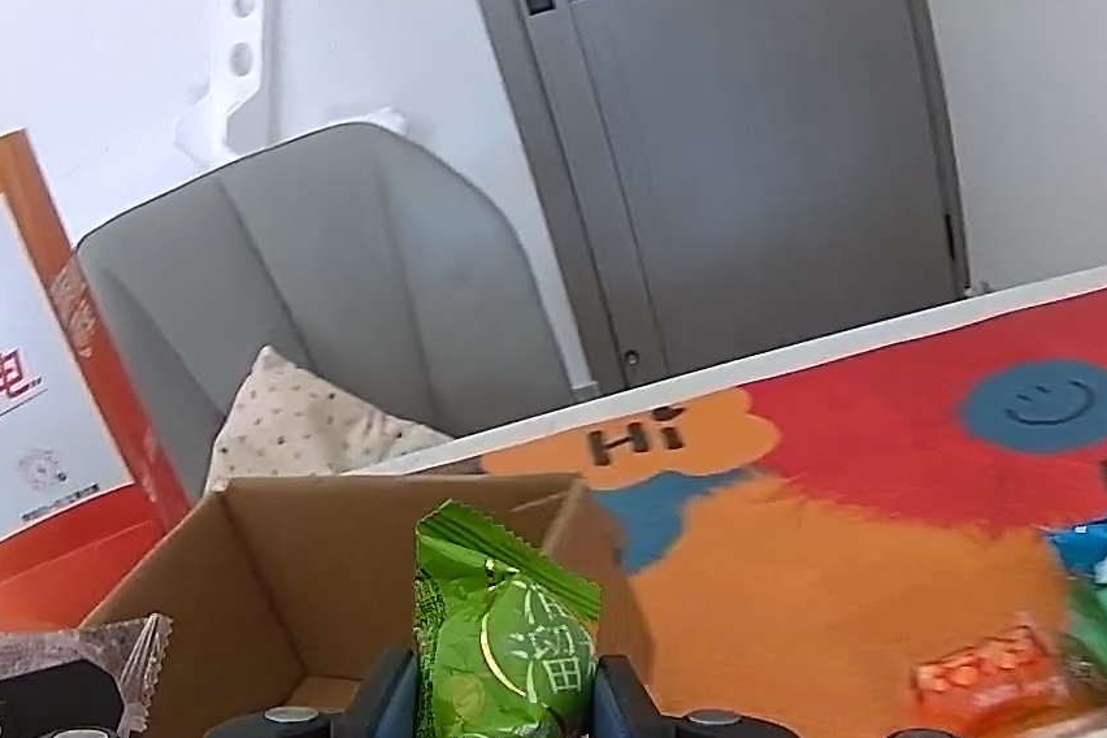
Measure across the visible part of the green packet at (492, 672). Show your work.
Real size ≈ 2.4 cm
Edges: (421, 675), (592, 669)
Size in the image = √((592 - 421)² + (675 - 669)²) = 171 px
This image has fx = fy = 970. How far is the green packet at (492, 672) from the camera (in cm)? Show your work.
Depth = focal length × real size / size in the image = 970 × 2.4 / 171 = 13.6 cm
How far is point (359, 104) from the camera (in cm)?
182.4
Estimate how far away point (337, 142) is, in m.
0.983
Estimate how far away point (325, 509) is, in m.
0.346
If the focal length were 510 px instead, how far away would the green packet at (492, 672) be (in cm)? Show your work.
Depth = focal length × real size / size in the image = 510 × 2.4 / 171 = 7.2 cm
